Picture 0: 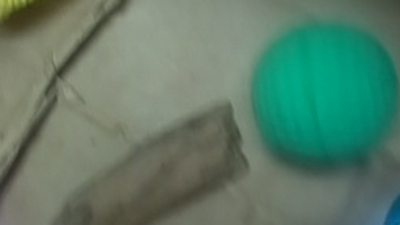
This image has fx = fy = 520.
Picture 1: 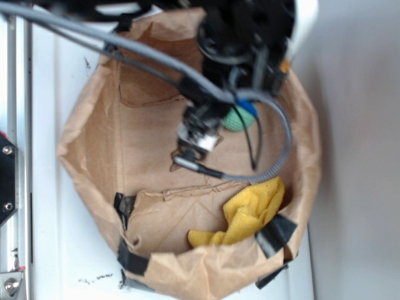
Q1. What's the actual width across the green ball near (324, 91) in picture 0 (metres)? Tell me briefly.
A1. Around 0.044 metres across.

